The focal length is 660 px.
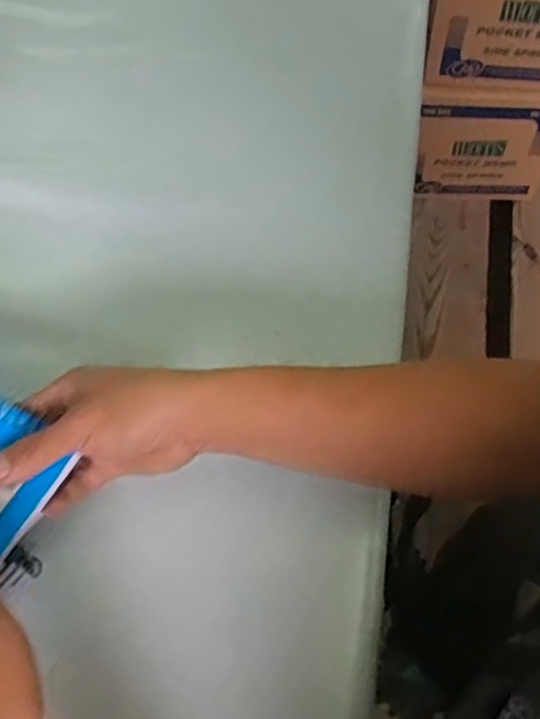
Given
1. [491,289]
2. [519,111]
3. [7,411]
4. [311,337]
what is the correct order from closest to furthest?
[7,411]
[311,337]
[519,111]
[491,289]

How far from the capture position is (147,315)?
52.9cm

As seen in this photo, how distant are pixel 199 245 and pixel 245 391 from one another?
0.226m

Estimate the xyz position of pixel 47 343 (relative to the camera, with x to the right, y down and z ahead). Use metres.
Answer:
(-0.164, -0.016, 0.527)

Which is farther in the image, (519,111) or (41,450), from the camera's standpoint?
(519,111)

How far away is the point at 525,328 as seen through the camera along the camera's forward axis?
1.174 m

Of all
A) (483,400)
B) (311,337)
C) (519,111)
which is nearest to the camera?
(483,400)

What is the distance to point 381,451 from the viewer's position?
0.370 m

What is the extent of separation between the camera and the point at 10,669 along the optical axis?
315 mm

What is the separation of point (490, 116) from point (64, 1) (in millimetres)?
735

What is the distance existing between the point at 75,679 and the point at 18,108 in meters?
0.488

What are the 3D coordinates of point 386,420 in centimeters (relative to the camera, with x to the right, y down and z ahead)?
(6.5, 3.2, 36.8)

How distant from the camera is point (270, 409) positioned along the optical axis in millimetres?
374

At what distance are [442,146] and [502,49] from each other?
23.8 cm

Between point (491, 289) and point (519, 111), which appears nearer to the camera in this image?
point (519, 111)

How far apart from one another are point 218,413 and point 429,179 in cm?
102.8

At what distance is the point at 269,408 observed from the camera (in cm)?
37.5

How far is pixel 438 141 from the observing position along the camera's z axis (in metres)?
1.170

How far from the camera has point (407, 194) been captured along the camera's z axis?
571 millimetres

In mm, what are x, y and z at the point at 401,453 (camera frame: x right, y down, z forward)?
(73, 49, 368)

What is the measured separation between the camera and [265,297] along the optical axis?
53.2 cm

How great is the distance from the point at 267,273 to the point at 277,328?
0.192 ft

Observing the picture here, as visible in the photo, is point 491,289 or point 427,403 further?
point 491,289
